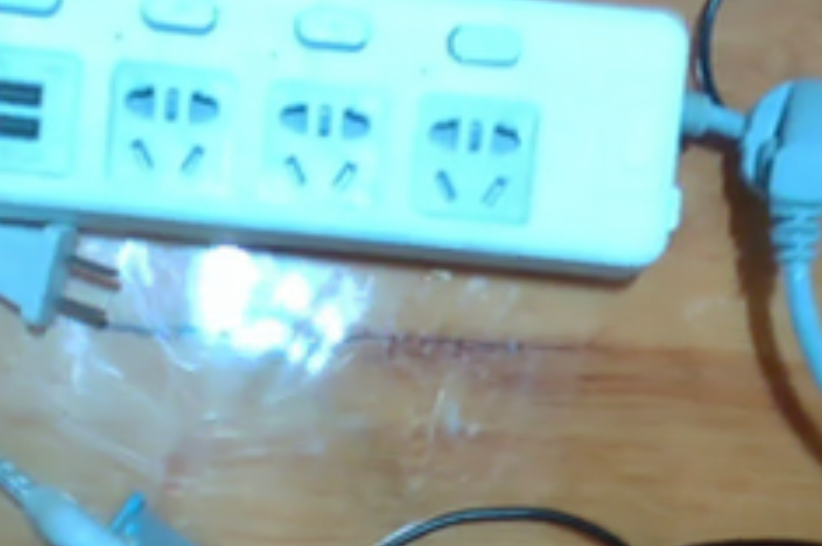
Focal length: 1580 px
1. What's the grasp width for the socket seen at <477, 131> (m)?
0.033
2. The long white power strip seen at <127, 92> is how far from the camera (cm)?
43.1
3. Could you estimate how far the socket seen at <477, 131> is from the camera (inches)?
17.2
